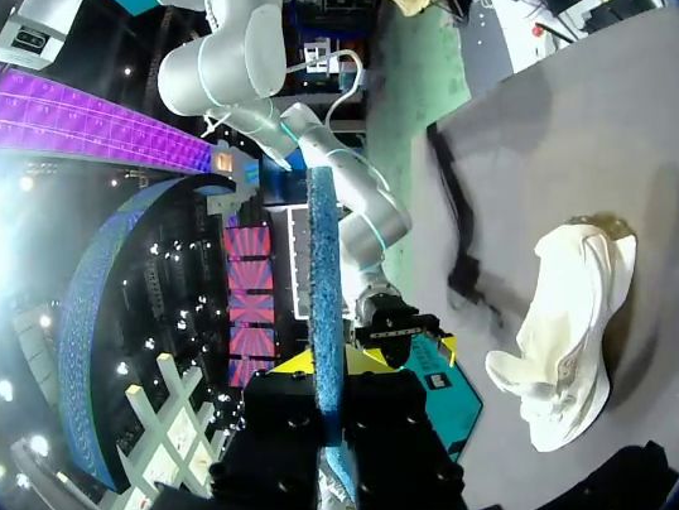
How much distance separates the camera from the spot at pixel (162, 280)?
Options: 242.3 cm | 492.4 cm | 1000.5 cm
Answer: 492.4 cm
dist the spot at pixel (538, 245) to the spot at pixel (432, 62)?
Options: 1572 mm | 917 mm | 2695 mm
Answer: 2695 mm
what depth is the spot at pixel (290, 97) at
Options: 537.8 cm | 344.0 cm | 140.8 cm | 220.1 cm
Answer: 537.8 cm
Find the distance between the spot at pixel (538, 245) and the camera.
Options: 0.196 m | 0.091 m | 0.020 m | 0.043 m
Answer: 0.196 m
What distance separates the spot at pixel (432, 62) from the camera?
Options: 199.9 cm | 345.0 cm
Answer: 199.9 cm
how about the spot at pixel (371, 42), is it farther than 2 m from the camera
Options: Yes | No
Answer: Yes
